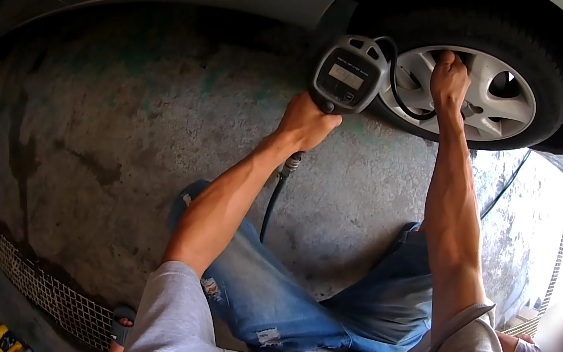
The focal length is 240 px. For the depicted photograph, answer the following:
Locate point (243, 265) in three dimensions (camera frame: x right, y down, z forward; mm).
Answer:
(-66, 149, 382)

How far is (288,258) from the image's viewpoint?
687 mm

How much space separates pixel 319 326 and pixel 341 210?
391mm

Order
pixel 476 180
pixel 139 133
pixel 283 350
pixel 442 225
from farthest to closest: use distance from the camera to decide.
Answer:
pixel 476 180, pixel 139 133, pixel 283 350, pixel 442 225

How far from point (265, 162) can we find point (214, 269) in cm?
19.8

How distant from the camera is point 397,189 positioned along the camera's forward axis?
724 millimetres

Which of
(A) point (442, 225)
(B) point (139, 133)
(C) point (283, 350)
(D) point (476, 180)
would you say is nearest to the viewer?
(A) point (442, 225)

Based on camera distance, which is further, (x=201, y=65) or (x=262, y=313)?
(x=201, y=65)

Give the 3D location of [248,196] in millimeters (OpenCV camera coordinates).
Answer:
(-48, 30, 353)

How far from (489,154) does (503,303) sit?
91.6 centimetres

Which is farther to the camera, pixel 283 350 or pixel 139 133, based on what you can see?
pixel 139 133

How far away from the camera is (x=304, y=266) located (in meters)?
0.694

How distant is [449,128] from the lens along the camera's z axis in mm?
300

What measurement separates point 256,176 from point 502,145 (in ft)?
2.260

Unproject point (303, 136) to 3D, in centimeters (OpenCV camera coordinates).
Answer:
(3.2, -6.0, 36.2)

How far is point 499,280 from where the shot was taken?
78.0 cm

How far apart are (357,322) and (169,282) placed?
0.349 meters

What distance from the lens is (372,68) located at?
28.9 cm

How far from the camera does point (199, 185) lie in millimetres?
418

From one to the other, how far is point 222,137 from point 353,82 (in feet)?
1.490

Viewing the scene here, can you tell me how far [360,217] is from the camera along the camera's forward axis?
71.2 centimetres

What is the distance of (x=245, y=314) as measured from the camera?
360 mm
